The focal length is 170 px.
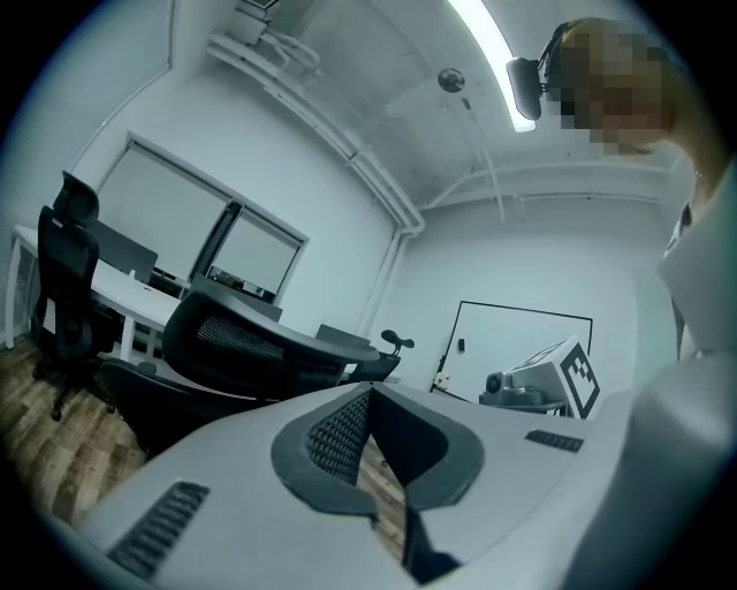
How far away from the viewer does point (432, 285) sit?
7.101ft

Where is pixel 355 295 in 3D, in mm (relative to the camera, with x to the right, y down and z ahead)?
(-156, -18, 2152)

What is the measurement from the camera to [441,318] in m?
1.933

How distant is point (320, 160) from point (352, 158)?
0.365 metres

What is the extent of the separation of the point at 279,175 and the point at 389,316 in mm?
2084

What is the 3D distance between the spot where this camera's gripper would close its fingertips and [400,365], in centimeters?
207.5

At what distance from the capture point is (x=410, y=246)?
8.631 feet

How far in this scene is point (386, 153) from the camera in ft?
6.677

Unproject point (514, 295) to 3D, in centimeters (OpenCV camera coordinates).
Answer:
(153.1, -1.5, 151.2)

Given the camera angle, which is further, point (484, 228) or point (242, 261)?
point (484, 228)

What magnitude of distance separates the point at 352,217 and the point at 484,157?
6.058 feet

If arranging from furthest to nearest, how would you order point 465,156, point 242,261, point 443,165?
point 443,165 > point 465,156 > point 242,261

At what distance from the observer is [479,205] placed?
2145 mm

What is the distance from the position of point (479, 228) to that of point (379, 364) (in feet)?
7.016

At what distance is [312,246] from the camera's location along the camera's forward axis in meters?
1.707

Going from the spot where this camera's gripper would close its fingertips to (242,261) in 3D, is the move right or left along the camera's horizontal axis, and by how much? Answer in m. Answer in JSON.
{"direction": "left", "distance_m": 1.194}

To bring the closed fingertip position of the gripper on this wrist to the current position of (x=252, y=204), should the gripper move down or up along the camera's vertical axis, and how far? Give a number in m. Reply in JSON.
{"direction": "up", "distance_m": 0.891}

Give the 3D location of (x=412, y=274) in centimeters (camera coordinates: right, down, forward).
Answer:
(63.4, -31.3, 239.9)

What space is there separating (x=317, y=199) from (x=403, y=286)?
1.555m

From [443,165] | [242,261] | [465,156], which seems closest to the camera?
[242,261]

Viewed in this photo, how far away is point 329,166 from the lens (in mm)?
1702

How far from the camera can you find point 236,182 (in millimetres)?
1131

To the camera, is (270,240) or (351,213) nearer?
(270,240)

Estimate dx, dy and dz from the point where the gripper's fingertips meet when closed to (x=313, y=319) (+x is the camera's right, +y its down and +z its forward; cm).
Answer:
(-58.2, 18.9, 168.7)

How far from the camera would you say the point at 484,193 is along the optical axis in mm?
1883

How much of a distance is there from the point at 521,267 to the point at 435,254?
43.22 inches

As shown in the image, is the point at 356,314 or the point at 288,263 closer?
the point at 288,263
